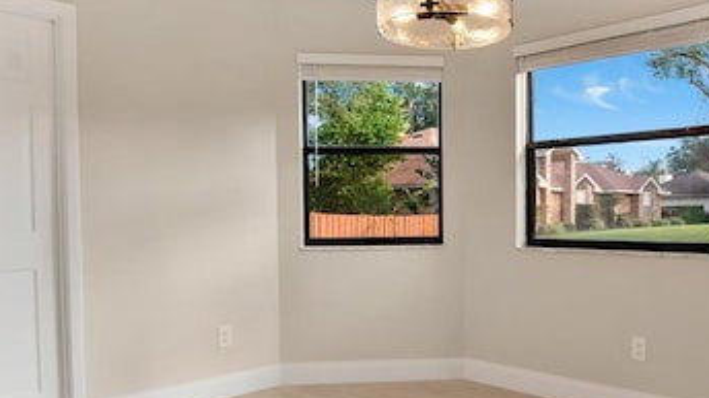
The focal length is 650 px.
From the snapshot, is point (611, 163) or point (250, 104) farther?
point (250, 104)

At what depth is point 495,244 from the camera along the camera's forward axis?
13.4ft

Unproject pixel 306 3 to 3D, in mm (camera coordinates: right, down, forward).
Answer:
(-286, -1268, 4406)

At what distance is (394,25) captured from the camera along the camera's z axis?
94.1 inches

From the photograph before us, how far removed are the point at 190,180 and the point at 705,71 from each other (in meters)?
2.97

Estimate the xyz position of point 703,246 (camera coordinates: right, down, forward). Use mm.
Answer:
(1817, 245, 3132)

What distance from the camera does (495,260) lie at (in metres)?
4.10

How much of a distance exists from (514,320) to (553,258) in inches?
19.6

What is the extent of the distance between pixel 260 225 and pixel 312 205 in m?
0.36

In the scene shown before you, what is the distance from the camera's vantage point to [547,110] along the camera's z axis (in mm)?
3920

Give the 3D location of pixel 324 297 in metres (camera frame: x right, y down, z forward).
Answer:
(-0.17, 0.65, 4.36)

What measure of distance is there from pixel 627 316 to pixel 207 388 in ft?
8.23

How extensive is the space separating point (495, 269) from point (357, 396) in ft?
3.82

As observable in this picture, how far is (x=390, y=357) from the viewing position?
4.32m

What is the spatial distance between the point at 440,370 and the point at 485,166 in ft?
4.57

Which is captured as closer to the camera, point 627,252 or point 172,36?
point 627,252

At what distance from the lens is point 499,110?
406 centimetres

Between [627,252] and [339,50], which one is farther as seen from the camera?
[339,50]

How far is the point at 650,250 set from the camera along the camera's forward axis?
3341mm

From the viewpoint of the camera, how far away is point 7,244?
3.54 metres

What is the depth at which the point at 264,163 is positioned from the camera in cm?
437
